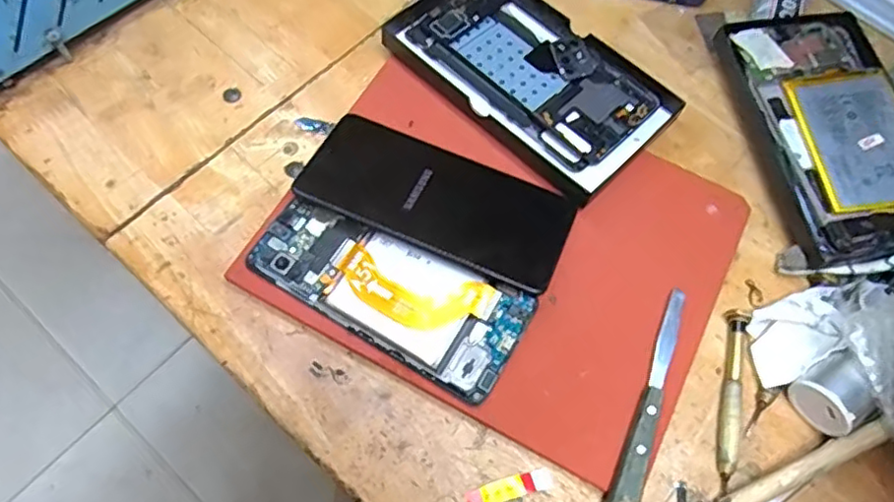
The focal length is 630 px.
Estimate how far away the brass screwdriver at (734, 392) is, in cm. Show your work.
Edges: (737, 309), (725, 494)
Real span across the view ≈ 10.0 cm
Span in pixels = √((737 - 725)² + (494 - 309)²) = 185 px
Depth = focal length · real span / span in pixels = 630 · 10.0 / 185 = 34.1 cm
